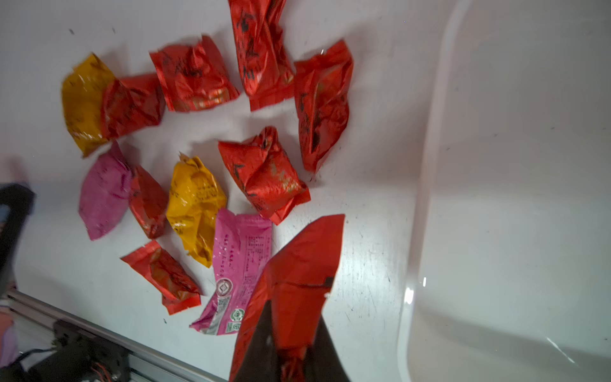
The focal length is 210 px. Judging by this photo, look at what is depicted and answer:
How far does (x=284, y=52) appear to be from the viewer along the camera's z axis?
7.69 inches

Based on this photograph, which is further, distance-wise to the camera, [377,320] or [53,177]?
[53,177]

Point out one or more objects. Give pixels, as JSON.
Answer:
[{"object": "red tea bag", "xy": [297, 281]}]

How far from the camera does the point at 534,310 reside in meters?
0.16

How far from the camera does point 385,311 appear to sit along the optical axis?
7.64 inches

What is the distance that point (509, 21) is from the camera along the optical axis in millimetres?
144

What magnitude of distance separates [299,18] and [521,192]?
0.22 meters

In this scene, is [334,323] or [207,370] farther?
[207,370]

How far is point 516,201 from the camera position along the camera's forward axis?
153 millimetres

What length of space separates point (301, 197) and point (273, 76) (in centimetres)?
10.4

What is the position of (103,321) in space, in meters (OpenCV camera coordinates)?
(-0.324, 0.204, 0.356)

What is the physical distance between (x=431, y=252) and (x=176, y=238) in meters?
0.28

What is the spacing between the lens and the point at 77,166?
0.33m

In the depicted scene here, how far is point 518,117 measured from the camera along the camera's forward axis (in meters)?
0.15

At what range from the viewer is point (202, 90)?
20.7cm

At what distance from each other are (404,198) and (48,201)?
56.0 cm

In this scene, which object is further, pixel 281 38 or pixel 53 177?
pixel 53 177

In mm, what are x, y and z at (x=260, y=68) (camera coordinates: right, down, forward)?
(-32, -100, 187)
